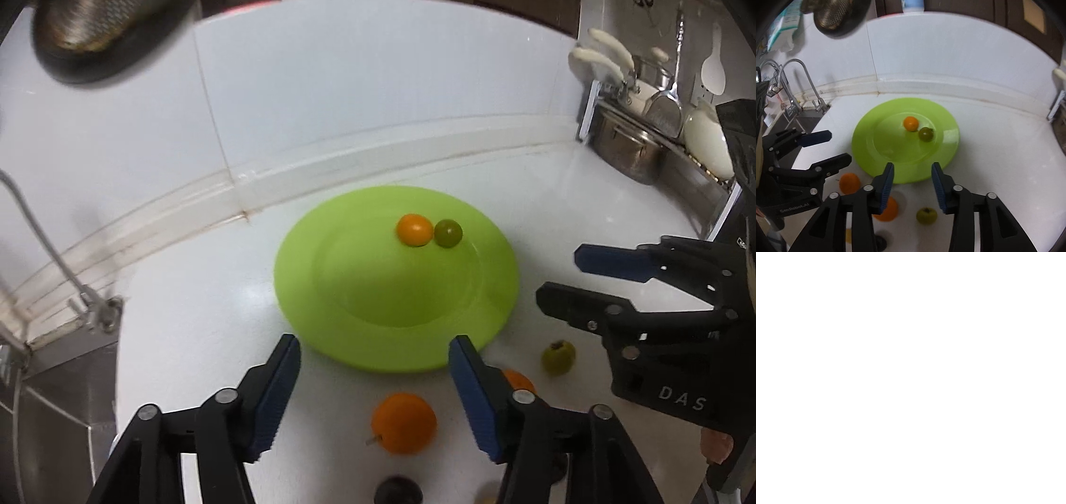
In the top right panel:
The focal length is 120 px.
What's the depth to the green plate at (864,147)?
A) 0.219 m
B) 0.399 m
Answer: A
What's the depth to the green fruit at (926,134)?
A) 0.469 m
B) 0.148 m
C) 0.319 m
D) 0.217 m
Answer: D
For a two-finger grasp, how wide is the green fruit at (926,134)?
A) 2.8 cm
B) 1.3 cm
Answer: A
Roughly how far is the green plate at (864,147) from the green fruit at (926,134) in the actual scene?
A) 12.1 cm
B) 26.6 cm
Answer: A
